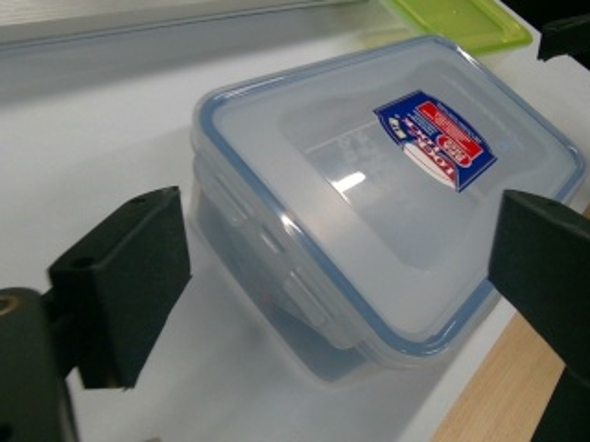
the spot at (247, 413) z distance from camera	15.5cm
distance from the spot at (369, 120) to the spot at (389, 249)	6.2cm
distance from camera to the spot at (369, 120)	16.7cm
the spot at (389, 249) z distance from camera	13.4cm
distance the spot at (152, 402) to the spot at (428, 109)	17.1cm
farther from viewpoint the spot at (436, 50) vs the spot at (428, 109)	The spot at (436, 50)
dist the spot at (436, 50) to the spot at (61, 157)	21.0cm
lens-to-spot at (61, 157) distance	19.2cm
